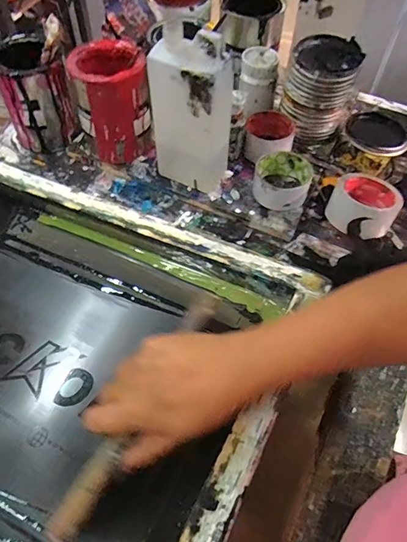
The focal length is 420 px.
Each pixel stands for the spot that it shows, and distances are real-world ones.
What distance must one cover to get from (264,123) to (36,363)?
1.707 ft

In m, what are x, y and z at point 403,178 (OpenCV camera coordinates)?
(0.325, -0.151, 0.676)

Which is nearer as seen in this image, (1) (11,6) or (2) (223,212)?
(2) (223,212)

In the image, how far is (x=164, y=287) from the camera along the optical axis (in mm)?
532

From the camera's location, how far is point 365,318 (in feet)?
1.135

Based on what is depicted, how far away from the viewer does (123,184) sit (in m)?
0.670

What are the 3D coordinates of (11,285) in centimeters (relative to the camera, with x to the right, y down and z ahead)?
(-25.2, 2.0, 54.5)

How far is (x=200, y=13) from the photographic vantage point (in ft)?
2.322

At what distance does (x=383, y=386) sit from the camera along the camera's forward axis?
1.628 feet

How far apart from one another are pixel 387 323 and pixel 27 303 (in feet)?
1.373

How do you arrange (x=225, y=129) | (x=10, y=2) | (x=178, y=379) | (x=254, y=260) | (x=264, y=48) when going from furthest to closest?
(x=10, y=2) → (x=264, y=48) → (x=225, y=129) → (x=254, y=260) → (x=178, y=379)

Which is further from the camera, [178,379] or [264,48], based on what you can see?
[264,48]

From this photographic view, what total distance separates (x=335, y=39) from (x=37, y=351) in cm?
61.1

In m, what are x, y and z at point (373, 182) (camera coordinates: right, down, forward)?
(0.253, -0.131, 0.617)

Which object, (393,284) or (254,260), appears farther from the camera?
(254,260)

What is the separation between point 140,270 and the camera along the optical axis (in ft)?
1.802

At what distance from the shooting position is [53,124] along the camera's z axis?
2.246 ft

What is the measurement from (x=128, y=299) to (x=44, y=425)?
0.550ft

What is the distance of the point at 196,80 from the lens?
491 mm

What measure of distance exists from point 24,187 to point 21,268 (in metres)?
0.123

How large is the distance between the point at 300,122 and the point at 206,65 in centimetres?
23.5

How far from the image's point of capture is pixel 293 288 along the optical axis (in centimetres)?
47.2

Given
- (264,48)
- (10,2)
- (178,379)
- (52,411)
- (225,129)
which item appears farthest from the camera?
(10,2)
